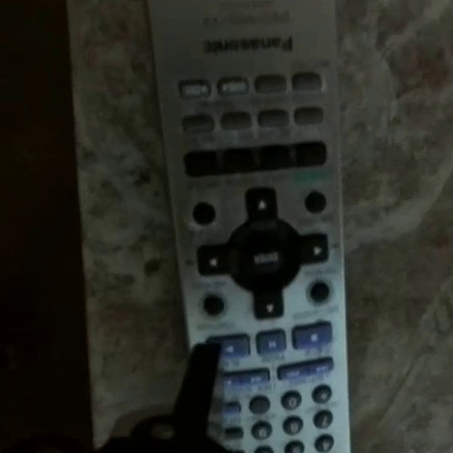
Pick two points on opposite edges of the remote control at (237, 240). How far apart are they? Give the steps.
Real size ≈ 4.7 cm
Edges: (176, 243), (341, 235)
Apparent size = √((341 − 176)² + (243 − 235)²) = 165 px
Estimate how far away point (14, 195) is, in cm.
71.1
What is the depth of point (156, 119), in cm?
18.8
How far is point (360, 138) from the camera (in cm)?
20.3
